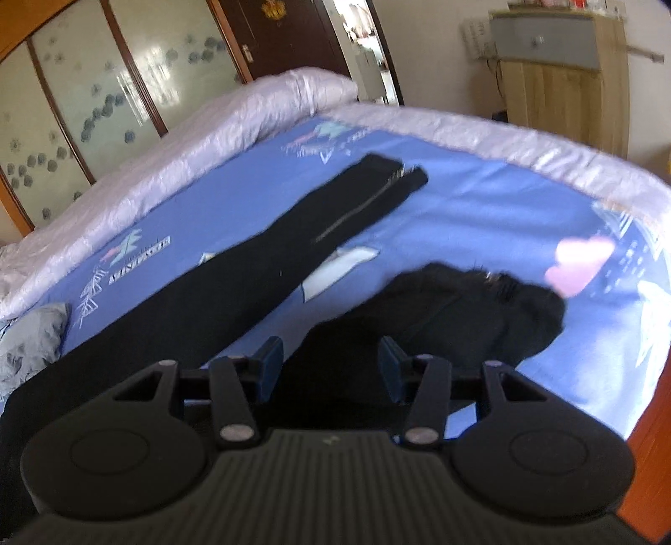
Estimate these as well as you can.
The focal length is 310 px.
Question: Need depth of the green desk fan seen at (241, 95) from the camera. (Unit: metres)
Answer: Not in the image.

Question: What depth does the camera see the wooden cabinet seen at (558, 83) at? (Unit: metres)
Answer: 0.61 m.

